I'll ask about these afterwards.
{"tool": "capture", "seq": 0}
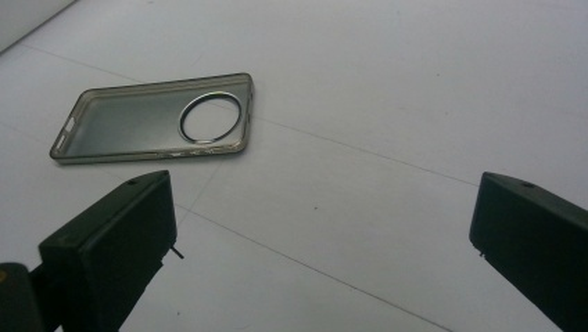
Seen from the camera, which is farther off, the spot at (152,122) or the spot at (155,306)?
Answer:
spot at (152,122)
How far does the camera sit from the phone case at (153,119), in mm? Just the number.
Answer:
266
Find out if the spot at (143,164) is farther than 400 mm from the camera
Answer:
Nope.
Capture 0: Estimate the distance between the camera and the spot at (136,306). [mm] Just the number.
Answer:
184
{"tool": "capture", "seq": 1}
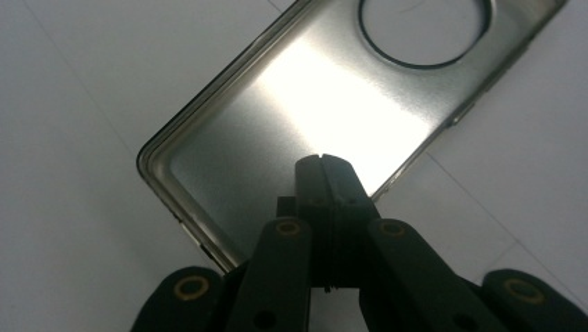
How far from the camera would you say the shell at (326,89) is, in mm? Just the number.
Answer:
127
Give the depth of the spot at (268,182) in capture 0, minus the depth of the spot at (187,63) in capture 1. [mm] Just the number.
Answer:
83
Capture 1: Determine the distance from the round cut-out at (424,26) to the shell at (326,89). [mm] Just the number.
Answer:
50
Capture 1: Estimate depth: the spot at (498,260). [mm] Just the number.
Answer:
106
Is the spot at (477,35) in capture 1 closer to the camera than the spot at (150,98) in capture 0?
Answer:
Yep.
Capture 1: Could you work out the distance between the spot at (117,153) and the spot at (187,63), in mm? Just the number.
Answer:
51
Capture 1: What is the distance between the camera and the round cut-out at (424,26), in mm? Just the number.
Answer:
128
